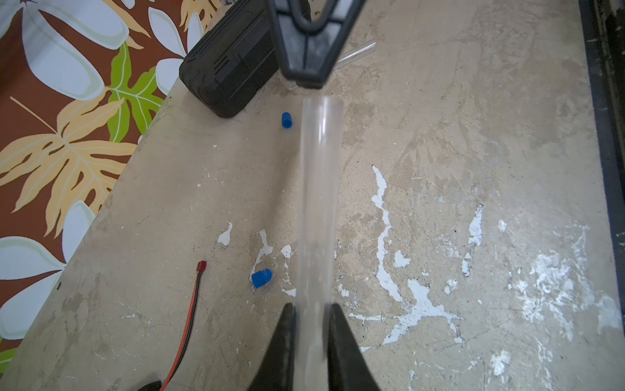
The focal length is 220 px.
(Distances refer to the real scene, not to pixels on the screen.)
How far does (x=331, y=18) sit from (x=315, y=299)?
86 millimetres

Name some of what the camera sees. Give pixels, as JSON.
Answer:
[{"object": "test tube", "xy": [319, 203]}]

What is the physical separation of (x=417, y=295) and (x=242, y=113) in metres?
0.37

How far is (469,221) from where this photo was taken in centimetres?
21.5

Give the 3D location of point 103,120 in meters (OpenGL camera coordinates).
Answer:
(-0.412, 0.134, -0.434)

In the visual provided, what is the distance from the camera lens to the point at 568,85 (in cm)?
23.3

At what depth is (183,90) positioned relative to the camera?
19.66 inches

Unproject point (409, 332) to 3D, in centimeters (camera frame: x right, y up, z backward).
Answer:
(8.8, -11.8, -19.8)

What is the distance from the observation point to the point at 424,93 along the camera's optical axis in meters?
0.29

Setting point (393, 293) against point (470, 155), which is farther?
point (470, 155)

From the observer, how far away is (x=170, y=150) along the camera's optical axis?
427mm

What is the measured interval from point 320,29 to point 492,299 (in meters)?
0.24

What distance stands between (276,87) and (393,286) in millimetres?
345

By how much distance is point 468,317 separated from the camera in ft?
0.62

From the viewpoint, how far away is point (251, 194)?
0.32m

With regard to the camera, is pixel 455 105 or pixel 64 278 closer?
pixel 455 105

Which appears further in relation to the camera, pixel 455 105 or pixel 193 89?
pixel 193 89

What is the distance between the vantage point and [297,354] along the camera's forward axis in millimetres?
67
